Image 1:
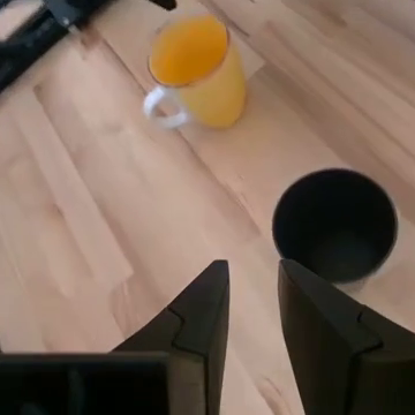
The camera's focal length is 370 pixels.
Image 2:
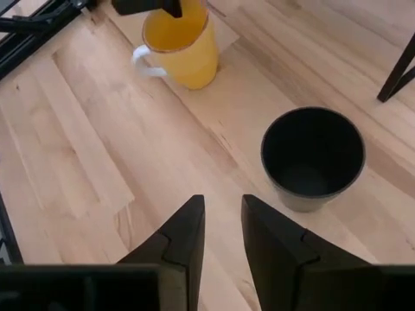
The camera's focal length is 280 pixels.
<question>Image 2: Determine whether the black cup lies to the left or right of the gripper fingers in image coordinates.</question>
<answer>right</answer>
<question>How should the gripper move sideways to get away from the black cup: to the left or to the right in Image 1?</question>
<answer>left</answer>
